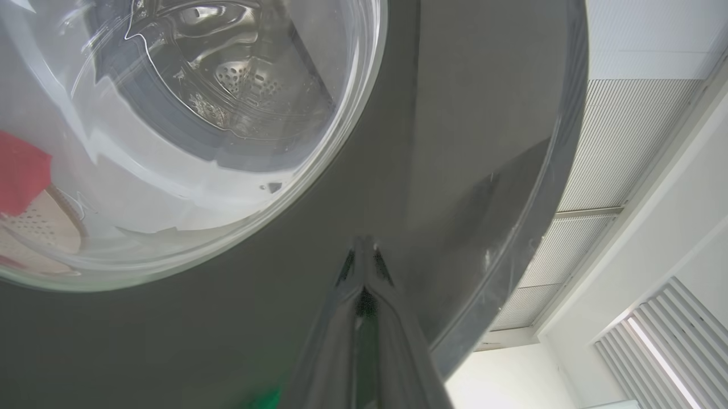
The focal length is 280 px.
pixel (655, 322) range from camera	1.73 meters.
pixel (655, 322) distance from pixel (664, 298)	0.17 meters.
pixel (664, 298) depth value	1.71 meters.
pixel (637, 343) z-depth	1.81 meters.
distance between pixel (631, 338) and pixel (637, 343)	0.05 meters.
